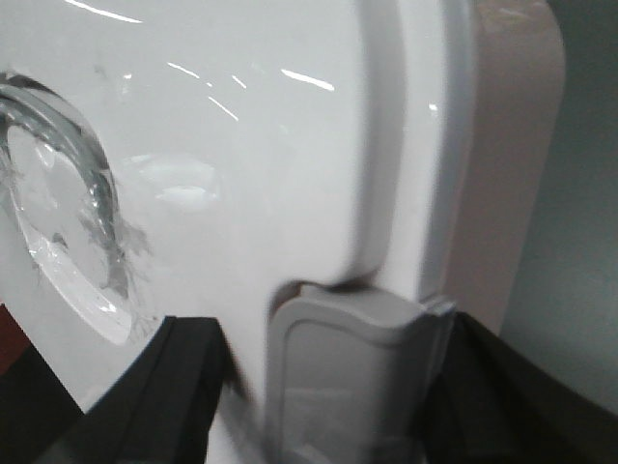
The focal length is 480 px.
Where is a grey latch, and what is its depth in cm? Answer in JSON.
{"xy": [357, 353], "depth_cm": 7.9}
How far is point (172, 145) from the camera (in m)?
0.105
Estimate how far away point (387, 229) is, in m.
0.080
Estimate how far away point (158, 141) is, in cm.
10.8
